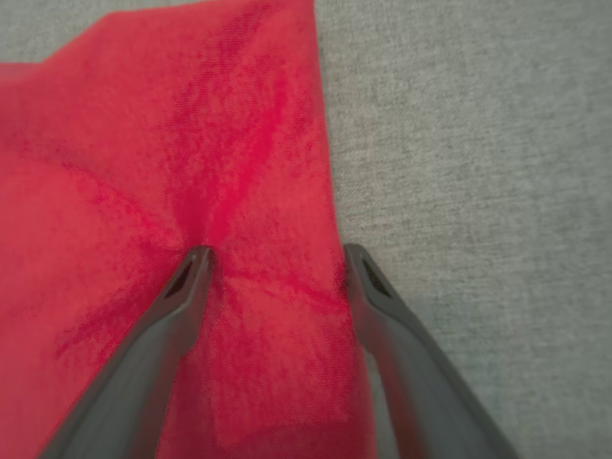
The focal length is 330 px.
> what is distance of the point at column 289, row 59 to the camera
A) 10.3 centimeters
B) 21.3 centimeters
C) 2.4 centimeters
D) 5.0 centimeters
A
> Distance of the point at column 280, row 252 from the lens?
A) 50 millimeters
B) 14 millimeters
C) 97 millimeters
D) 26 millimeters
C
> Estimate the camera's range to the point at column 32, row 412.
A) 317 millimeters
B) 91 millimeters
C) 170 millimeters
B
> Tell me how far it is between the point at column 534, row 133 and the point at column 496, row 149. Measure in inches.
0.5 inches
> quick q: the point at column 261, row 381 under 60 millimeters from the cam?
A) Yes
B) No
B
